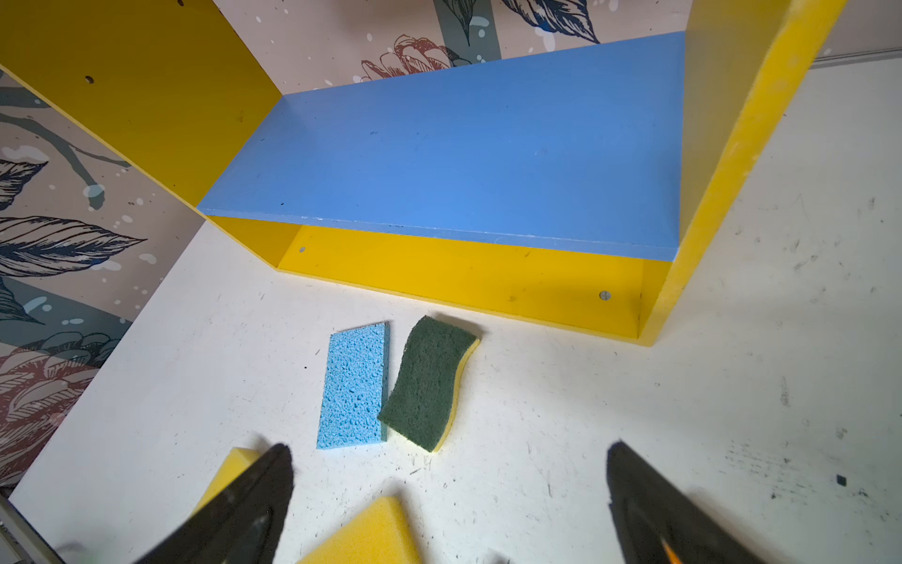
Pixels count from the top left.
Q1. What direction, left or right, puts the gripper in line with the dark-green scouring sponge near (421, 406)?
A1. I'm going with left.

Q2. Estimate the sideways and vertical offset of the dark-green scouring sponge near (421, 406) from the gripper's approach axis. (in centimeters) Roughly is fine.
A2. Move the gripper 3 centimeters left and 15 centimeters down.

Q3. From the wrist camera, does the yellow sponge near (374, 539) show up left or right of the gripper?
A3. Going by the photo, left.

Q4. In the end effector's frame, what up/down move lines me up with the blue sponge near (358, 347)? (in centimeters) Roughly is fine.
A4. The TCP, moving up or down in the tool frame to center on the blue sponge near (358, 347), needs to go 14 centimeters down.

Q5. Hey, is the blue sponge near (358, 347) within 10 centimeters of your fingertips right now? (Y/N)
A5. N.

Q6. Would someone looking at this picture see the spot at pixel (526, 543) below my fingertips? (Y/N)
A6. Y.

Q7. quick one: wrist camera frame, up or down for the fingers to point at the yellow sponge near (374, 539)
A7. It's down.

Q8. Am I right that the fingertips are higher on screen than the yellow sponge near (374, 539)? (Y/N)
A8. Y.

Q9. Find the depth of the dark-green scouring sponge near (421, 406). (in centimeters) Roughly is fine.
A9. 30 centimeters from the camera.

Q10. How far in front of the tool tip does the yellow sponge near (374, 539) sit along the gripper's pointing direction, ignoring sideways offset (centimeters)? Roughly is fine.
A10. Close to 8 centimeters.

